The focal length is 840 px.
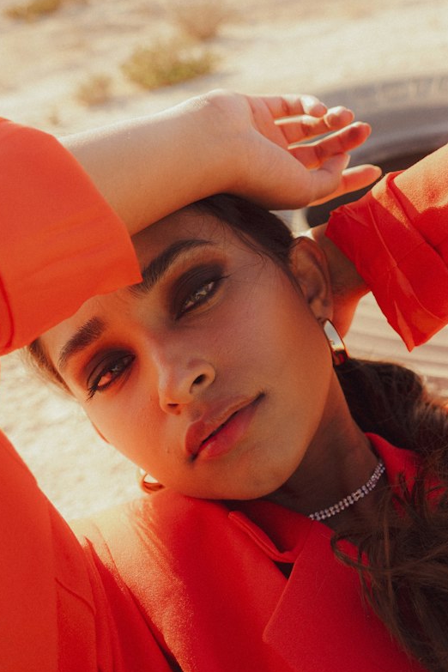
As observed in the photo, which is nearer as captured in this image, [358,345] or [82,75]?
[358,345]

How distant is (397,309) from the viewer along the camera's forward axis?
3.81 feet

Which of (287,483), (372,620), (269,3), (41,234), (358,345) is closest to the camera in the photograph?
(41,234)

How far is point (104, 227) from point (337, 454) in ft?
1.78

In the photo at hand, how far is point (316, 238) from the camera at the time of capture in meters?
1.25

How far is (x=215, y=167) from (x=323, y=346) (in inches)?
10.9

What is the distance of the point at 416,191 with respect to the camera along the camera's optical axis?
1141 mm

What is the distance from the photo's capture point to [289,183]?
1.14 meters

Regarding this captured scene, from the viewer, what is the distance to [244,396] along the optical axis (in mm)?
998

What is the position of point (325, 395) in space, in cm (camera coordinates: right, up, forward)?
(14, -8, 111)

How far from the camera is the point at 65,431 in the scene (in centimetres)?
264

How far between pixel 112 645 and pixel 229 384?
32 cm

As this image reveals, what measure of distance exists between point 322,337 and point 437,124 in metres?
1.79

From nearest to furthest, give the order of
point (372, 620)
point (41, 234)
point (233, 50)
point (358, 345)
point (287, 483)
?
point (41, 234), point (372, 620), point (287, 483), point (358, 345), point (233, 50)

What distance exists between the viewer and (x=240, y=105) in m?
1.11

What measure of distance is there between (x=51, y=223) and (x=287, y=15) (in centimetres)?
644

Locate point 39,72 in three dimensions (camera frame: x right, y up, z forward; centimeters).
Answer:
(-139, 201, 643)

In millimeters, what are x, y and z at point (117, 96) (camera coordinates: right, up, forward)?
(-672, 1519, 5322)

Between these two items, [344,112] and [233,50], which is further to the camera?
[233,50]

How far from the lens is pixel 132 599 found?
3.40ft

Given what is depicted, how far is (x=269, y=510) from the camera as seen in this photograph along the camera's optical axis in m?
1.11

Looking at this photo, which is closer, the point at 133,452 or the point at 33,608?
the point at 33,608

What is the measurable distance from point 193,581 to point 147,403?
0.22 metres
